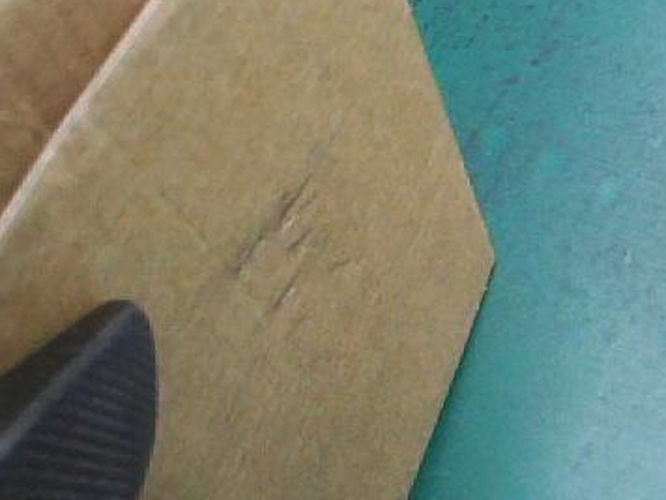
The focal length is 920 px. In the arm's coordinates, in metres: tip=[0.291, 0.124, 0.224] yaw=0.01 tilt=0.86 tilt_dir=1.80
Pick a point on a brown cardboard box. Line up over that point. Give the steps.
Brown cardboard box: pixel (126, 66)
Where the gripper would land: (552, 489)
Gap right in the image ≈ -0.031 m
Gap up in the image ≈ 0.030 m
Image right, in the arm's axes = (cos(yaw), sin(yaw)) = (cos(0.01), sin(0.01)) = (1.000, 0.010)
Image up, in the arm's axes = (-sin(yaw), cos(yaw)) = (-0.010, 1.000)
Move = gap right × image right + gap up × image up = -0.031 × (1.000, 0.010) + 0.030 × (-0.010, 1.000) = (-0.031, 0.030) m
Target = tip + move = (0.291, 0.124) + (-0.031, 0.030) = (0.260, 0.154) m
Distance to move = √((-0.031)² + 0.030²) = 0.043 m
Already lined up (within 0.02 m)? 0.043 ≥ 0.02, so no
